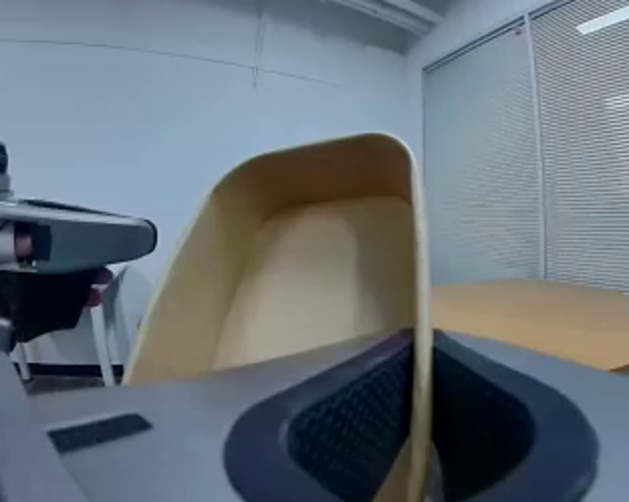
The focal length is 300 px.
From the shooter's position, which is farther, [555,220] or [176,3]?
[176,3]

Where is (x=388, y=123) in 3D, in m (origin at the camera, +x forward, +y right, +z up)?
(2.445, 0.591, 1.096)

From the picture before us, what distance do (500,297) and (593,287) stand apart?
47.2 cm

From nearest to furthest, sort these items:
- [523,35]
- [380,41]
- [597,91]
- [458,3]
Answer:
[597,91], [523,35], [458,3], [380,41]

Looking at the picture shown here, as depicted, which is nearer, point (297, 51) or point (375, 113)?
point (297, 51)

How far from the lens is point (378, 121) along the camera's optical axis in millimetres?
2422

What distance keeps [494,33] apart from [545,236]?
4.746ft

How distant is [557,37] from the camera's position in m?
1.05

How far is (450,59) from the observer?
1.91 meters

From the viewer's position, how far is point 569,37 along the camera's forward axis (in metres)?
0.98

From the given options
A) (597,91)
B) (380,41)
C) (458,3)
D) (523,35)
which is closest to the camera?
(597,91)

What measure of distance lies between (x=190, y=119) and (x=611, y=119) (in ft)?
8.36

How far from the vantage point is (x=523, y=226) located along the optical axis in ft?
4.89

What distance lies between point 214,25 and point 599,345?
282.7cm

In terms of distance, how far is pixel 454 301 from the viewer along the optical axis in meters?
1.16

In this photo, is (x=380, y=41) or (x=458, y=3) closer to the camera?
(x=458, y=3)

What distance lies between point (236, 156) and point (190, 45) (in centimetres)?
88.0

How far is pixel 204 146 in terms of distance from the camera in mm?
2090

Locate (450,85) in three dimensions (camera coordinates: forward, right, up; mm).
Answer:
(1951, 985, 1275)

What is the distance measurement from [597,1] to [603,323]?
165.8 cm

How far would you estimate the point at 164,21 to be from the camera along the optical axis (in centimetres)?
188.0

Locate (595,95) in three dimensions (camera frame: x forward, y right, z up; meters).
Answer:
(0.931, 1.344, 0.744)

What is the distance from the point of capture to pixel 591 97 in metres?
0.95
